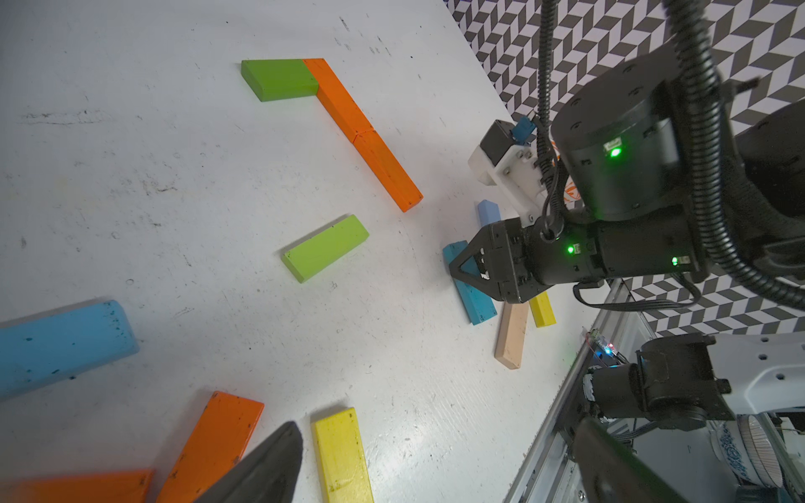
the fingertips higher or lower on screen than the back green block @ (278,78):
lower
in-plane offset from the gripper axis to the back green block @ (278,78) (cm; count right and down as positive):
(-14.3, -11.9)
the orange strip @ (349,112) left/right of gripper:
left
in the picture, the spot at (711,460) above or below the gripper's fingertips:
below
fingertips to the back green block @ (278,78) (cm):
31.6
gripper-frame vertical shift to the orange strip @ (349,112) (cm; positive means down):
-9.1
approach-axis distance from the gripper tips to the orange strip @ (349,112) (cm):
28.3
